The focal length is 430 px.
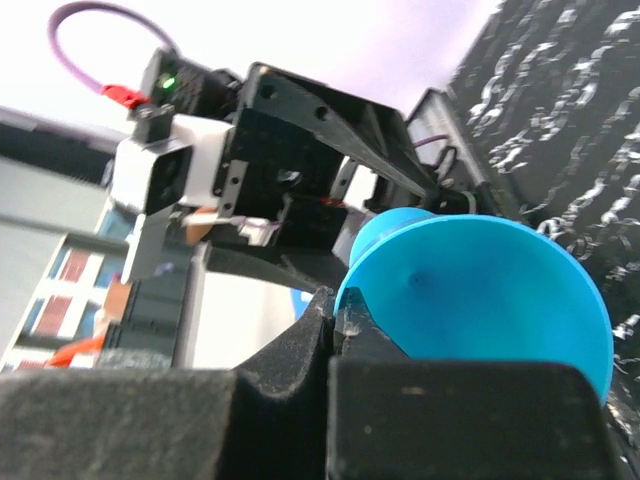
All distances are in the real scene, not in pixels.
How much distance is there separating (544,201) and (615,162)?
86 millimetres

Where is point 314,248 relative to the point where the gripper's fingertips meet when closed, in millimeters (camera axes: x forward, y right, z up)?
(183, -10, 13)

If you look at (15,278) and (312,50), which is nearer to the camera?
(312,50)

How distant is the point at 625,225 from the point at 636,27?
205 mm

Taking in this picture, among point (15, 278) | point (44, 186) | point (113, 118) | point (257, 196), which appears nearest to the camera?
point (257, 196)

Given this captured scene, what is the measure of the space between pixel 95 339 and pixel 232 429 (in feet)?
8.625

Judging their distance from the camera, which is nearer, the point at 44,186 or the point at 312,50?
the point at 312,50

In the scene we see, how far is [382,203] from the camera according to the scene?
52.4 cm

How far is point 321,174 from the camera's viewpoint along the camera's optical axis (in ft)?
1.014

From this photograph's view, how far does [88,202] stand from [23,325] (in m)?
0.997

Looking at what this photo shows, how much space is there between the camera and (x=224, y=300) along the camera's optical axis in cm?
258.7

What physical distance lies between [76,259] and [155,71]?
300.5 centimetres

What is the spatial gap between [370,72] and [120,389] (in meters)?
0.771

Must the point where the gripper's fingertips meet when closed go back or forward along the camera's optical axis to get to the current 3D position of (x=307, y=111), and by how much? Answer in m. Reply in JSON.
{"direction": "forward", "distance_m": 0.101}

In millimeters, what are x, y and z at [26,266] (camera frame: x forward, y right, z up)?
(2791, -1776, -162)

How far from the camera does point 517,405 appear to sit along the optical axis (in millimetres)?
30

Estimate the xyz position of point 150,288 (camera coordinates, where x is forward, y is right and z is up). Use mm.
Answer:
(2536, -948, -275)

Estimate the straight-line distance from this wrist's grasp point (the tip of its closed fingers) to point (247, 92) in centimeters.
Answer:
15.7

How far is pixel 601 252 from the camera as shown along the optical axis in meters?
0.383

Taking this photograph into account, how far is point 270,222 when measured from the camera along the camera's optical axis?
0.321m

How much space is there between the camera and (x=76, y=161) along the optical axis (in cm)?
92.9

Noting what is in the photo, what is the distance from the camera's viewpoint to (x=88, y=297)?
2790 millimetres

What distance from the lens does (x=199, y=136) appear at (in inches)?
10.70

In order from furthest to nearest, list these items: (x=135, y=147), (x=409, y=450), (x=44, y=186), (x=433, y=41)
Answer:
(x=44, y=186) → (x=433, y=41) → (x=135, y=147) → (x=409, y=450)

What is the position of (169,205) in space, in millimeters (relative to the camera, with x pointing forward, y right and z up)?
(277, -92, 21)

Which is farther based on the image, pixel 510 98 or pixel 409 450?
pixel 510 98

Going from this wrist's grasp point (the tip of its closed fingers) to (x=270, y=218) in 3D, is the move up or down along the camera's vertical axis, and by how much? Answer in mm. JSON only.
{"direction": "up", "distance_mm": 35}
